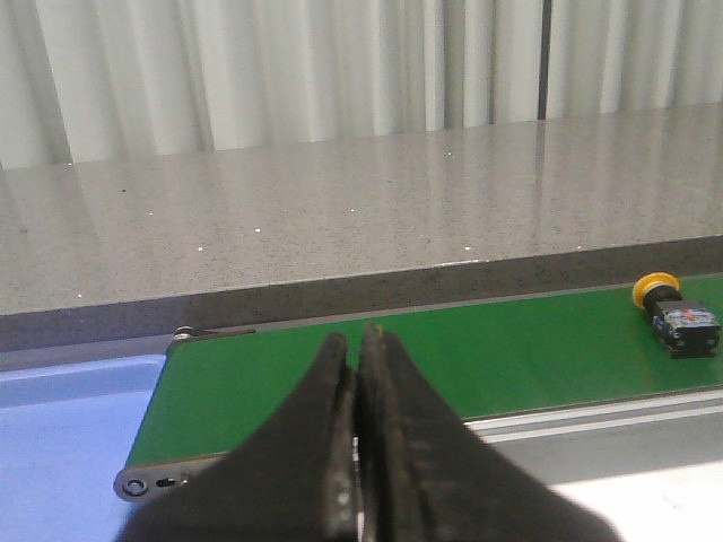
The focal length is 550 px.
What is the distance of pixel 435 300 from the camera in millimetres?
567

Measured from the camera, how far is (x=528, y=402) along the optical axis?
39.5 cm

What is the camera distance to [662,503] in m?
0.393

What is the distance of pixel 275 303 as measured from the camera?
1.811 feet

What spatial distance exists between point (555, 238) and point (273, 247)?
0.309m

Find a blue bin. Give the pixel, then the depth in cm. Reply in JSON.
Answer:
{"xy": [68, 440], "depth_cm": 49.6}

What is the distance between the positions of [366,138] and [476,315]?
0.735 metres

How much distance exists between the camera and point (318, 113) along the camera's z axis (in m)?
1.136

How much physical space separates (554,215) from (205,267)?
1.333 feet

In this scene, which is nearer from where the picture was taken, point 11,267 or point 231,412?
point 231,412

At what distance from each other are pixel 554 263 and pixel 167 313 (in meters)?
0.388

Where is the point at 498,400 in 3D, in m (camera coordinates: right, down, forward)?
(0.098, 0.111, 0.400)

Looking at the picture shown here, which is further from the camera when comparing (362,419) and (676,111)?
(676,111)

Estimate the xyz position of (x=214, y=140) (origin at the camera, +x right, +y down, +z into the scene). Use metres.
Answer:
(-0.306, -0.217, 1.145)

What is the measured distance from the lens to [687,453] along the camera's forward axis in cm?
43.1

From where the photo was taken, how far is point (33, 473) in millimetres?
462

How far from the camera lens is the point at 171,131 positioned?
112.4cm

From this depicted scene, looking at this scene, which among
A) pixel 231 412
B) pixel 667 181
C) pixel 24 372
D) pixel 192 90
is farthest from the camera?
pixel 192 90
